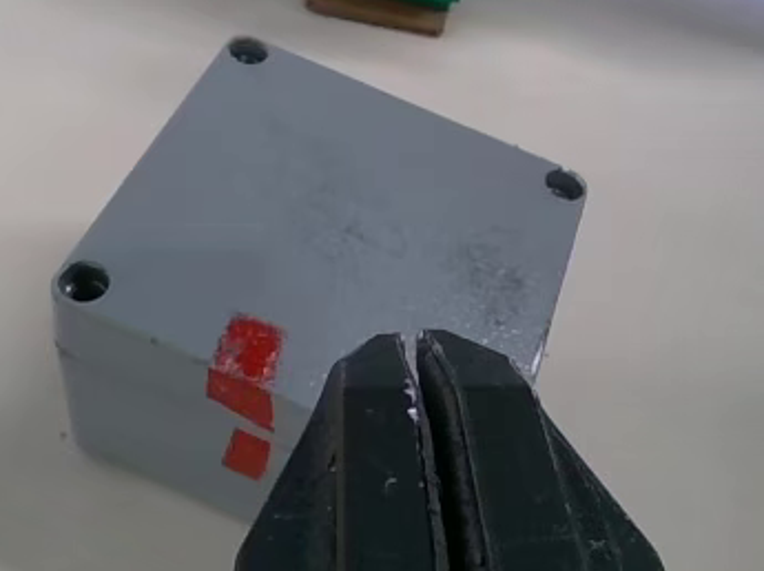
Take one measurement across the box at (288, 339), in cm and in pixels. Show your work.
True size ≈ 8.8 cm
Opposite edges: (217, 509), (391, 95)
Apparent size = sqrt((391 - 217)^2 + (509 - 95)^2) = 449 px
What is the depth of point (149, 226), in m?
0.148
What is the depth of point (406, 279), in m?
0.152
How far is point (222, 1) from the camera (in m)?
0.262
